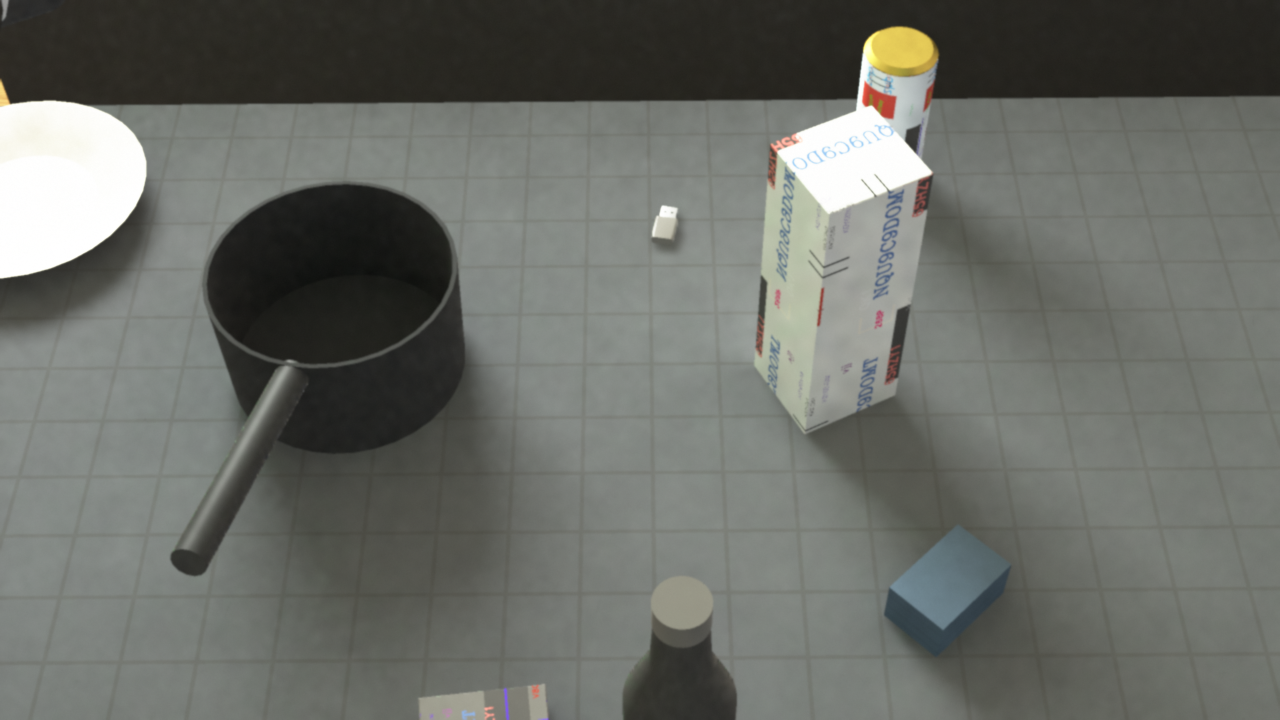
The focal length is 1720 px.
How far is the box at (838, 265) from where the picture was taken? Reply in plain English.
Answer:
Looks like 106 cm.
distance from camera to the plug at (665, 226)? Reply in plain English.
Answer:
It's about 130 cm away.
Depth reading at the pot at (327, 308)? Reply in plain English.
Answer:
I'd say 125 cm.
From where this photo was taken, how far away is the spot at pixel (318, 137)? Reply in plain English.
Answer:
The camera is 138 cm from the spot at pixel (318, 137).
